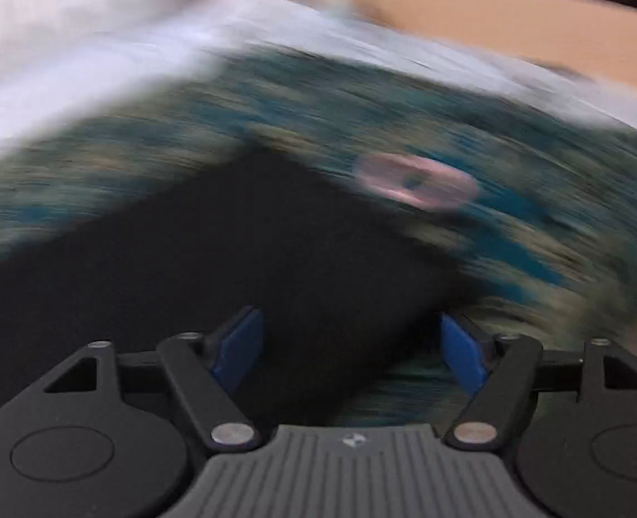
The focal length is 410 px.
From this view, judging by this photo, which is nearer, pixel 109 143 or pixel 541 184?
pixel 541 184

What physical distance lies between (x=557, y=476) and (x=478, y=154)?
0.243 meters

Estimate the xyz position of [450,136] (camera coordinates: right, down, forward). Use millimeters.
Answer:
(93, -86, 275)

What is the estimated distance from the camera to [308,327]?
0.563ft

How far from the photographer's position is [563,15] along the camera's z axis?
0.445m

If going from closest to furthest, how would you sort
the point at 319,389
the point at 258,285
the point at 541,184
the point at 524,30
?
1. the point at 319,389
2. the point at 258,285
3. the point at 541,184
4. the point at 524,30

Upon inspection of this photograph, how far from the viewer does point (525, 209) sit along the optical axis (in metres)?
0.216

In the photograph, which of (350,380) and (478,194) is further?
(478,194)

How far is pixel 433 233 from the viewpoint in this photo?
21.0cm

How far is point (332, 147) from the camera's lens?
29.4 cm

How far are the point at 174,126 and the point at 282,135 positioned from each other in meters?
0.134

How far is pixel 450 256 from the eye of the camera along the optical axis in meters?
0.197

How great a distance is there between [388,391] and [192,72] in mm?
542

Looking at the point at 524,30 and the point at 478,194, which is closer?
the point at 478,194

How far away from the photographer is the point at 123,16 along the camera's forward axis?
1.305 metres

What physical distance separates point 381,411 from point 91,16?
5.628 feet

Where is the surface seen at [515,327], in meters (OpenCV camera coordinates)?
(0.081, 0.030, 0.159)

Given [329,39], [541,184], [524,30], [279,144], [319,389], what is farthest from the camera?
[329,39]

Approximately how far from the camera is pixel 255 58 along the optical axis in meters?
0.490

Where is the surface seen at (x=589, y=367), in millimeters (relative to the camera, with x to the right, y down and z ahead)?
(55, 24, 71)

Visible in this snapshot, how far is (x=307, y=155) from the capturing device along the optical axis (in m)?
0.292

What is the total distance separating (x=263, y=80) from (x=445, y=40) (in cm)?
36.6
